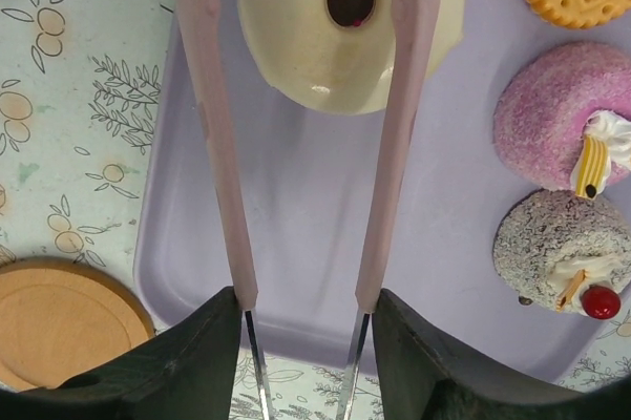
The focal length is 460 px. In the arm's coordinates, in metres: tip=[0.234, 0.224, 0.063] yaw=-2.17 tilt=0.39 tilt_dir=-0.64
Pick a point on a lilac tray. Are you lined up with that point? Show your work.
Lilac tray: at (309, 150)
Going straight down, the gripper lands at: (305, 220)
Error right in the picture ≈ 0.002 m
Error up in the picture ≈ 0.032 m
Picture right, in the arm's axes = (cos(yaw), sin(yaw)) = (cos(-2.17), sin(-2.17)) = (-0.564, -0.826)
Picture up, in the arm's axes = (-sin(yaw), cos(yaw)) = (0.826, -0.564)
Move = error right × picture right + error up × picture up = 0.002 × (-0.564, -0.826) + 0.032 × (0.826, -0.564) = (0.025, -0.020) m
Goal = tip + move = (0.234, 0.224) + (0.025, -0.020) = (0.259, 0.204) m
Length of the move = √(0.025² + (-0.020)²) = 0.032 m
Lined up (within 0.02 m)? 0.032 ≥ 0.02, so no
